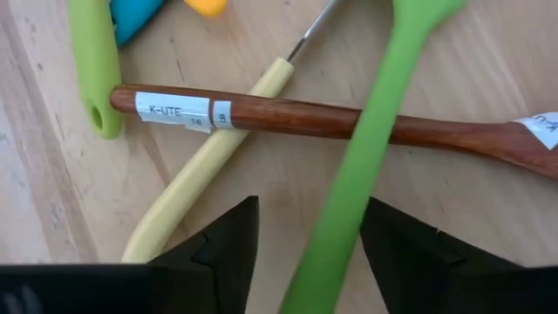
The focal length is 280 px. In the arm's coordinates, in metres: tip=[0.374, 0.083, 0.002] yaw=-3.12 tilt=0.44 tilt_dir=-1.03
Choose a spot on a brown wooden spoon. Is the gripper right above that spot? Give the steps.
Brown wooden spoon: at (502, 140)
Where the gripper would land: (308, 205)
Error right in the picture ≈ 0.065 m
Error up in the picture ≈ 0.025 m
Picture right, in the arm's axes = (cos(yaw), sin(yaw)) = (cos(-3.12), sin(-3.12)) = (-1.000, -0.022)
Picture up, in the arm's axes = (-sin(yaw), cos(yaw)) = (0.022, -1.000)
Move = error right × picture right + error up × picture up = 0.065 × (-1.000, -0.022) + 0.025 × (0.022, -1.000) = (-0.064, -0.026) m
New position = tip + move = (0.374, 0.083) + (-0.064, -0.026) = (0.310, 0.057) m
Distance to move = √((-0.064)² + (-0.026)²) = 0.069 m
Lined up (within 0.02 m)? 0.069 ≥ 0.02, so no
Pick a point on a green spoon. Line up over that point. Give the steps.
Green spoon: at (316, 283)
Where the gripper would land: (308, 205)
Error right in the picture ≈ 0.008 m
Error up in the picture ≈ -0.013 m
Picture right, in the arm's axes = (cos(yaw), sin(yaw)) = (cos(-3.12), sin(-3.12)) = (-1.000, -0.022)
Picture up, in the arm's axes = (-sin(yaw), cos(yaw)) = (0.022, -1.000)
Move = error right × picture right + error up × picture up = 0.008 × (-1.000, -0.022) + (-0.013) × (0.022, -1.000) = (-0.008, 0.013) m
New position = tip + move = (0.374, 0.083) + (-0.008, 0.013) = (0.366, 0.096) m
Distance to move = √((-0.008)² + 0.013²) = 0.015 m
Lined up already (within 0.02 m)? 0.015 < 0.02, so yes
